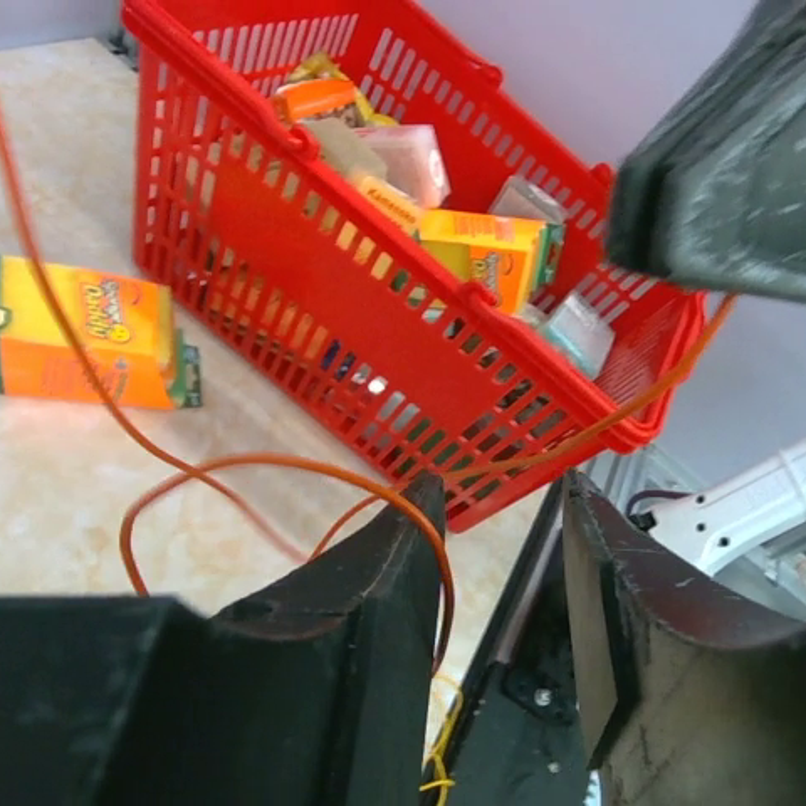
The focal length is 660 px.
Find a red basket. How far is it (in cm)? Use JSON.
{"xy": [284, 261], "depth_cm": 48.4}
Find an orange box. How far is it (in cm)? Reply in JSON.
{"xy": [9, 345], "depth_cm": 41.8}
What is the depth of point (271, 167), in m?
0.443
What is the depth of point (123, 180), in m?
0.630
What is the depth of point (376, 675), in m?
0.074
